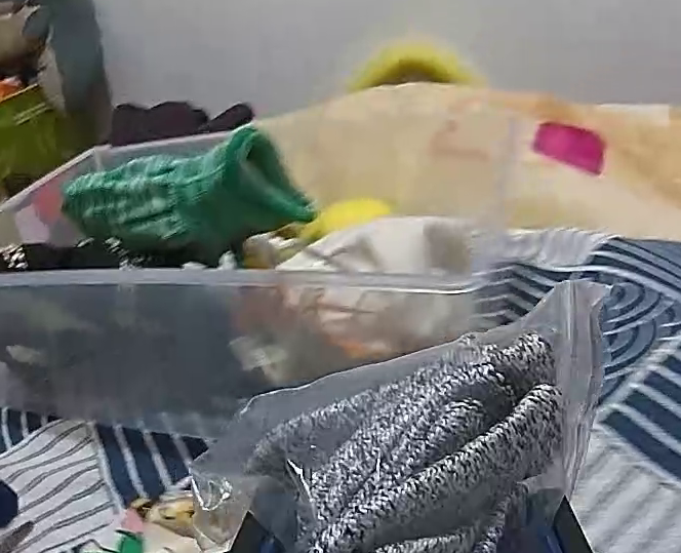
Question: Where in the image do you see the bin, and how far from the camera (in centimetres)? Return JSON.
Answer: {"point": [177, 310], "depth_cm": 19.6}

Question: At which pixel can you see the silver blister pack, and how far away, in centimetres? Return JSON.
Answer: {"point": null, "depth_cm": null}

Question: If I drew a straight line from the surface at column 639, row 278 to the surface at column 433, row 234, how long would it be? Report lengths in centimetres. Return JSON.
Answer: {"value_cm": 10.0}

